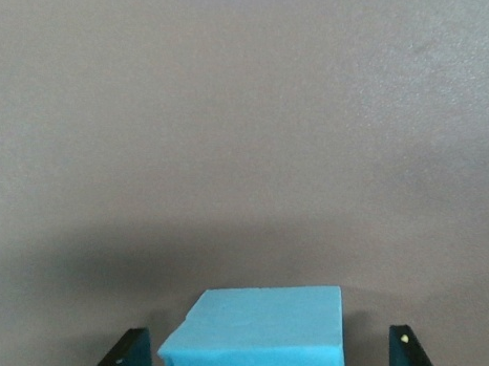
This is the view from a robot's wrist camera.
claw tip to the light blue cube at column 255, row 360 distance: 4 centimeters.
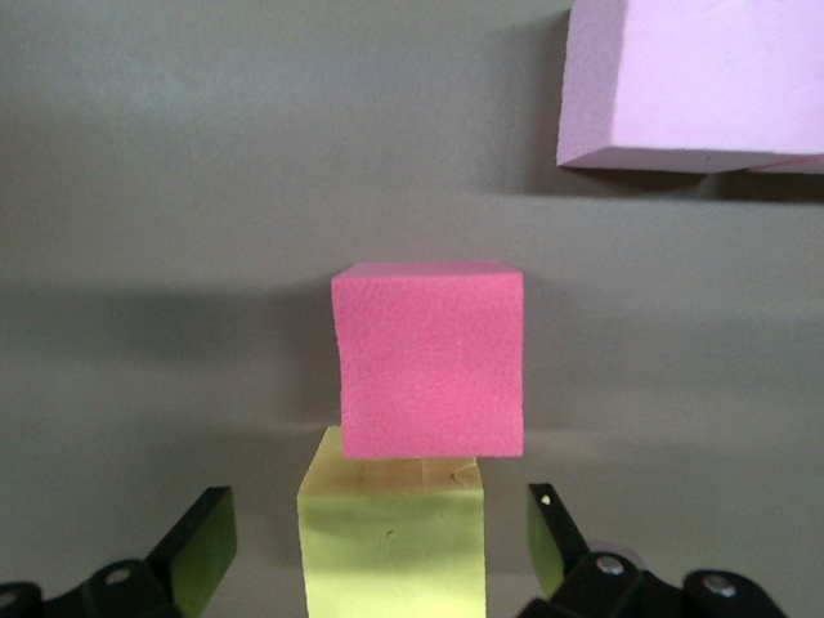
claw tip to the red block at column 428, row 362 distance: 5 centimeters.
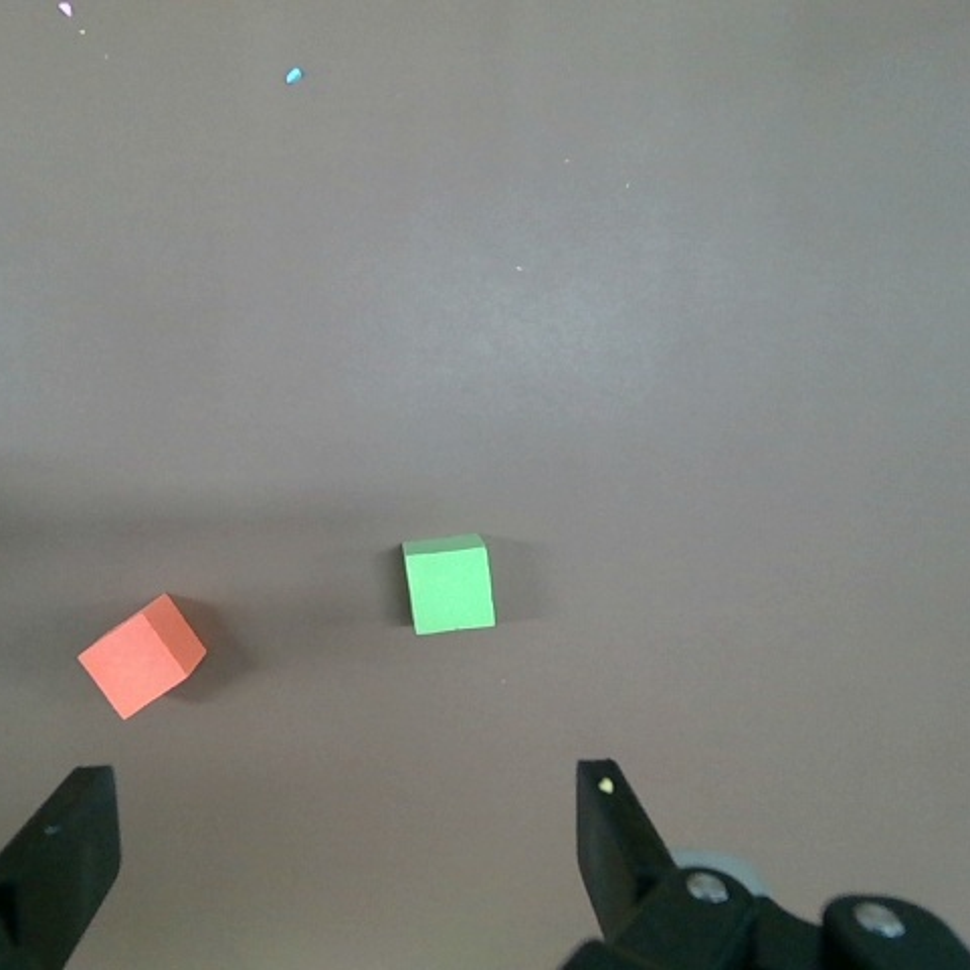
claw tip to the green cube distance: 40 centimeters.
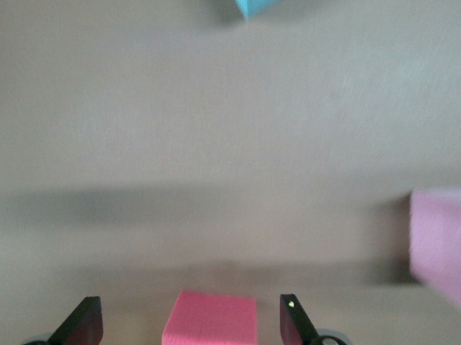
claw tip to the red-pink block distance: 5 centimeters.
